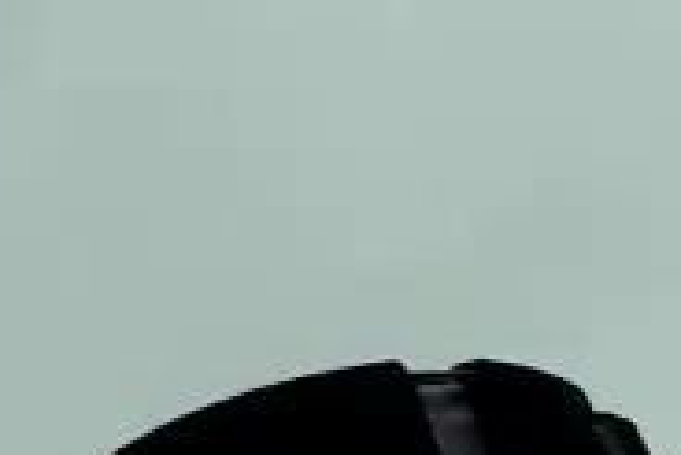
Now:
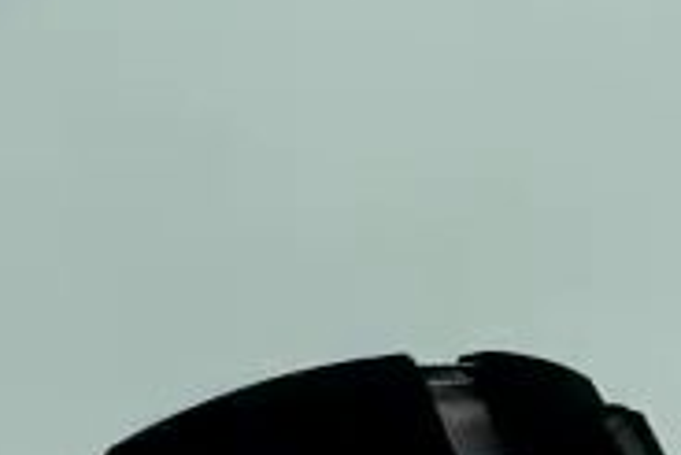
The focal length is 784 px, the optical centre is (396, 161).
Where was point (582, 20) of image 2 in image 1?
[593, 44]
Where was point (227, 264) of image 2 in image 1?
[240, 286]
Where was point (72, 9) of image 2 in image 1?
[89, 38]
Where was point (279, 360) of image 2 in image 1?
[277, 367]
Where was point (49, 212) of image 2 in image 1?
[66, 236]
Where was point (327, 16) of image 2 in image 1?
[340, 44]
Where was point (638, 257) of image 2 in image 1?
[647, 277]
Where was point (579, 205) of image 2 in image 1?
[588, 226]
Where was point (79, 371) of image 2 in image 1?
[94, 390]
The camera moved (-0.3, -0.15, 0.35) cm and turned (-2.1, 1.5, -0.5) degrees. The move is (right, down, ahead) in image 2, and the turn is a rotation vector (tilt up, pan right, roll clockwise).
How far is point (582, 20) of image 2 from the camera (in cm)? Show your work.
Same point in image 1: (593, 44)
Lens distortion: too large to triangulate
Depth by eye ≈ 30.9 cm
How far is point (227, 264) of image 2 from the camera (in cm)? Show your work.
Same point in image 1: (240, 286)
Lens distortion: small
With the camera's turn undone = (240, 286) rotated by (2.1, -1.5, 0.5) degrees = (218, 256)
Parallax in x = 218 - 227 = -9 px, too small to triangulate
Depth by eye ≈ 19.5 cm
